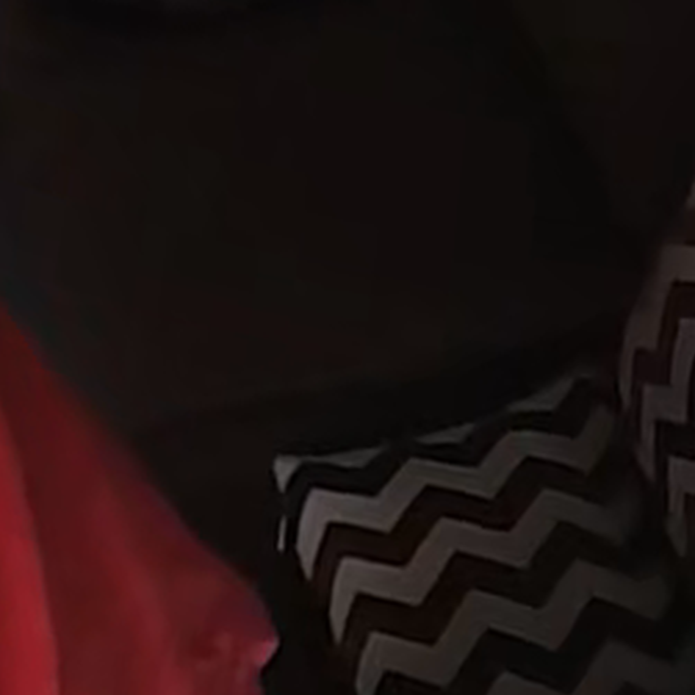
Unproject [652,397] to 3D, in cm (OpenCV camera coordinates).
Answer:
(22.9, 3.7, 119.2)

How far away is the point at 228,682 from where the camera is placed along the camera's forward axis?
0.40 m

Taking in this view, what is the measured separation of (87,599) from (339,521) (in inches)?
34.68

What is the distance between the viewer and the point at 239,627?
0.42 m

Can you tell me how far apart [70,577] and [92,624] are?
0.01m

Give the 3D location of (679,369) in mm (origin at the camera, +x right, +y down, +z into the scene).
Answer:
(242, 16, 1154)

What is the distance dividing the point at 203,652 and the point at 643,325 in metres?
0.85

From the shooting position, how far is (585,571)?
1.18 meters

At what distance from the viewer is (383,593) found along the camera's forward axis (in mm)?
1216

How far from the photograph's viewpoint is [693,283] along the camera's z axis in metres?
1.14

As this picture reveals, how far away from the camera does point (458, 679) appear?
1.16 m

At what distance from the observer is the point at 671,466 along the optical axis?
1.17 metres

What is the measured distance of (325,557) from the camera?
1241 mm

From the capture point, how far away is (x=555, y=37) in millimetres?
1609

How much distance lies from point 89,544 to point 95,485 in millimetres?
15

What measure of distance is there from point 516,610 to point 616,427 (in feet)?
0.60

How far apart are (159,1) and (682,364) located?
2.909 feet

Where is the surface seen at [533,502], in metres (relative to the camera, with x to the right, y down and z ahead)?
(0.143, 0.120, 1.223)
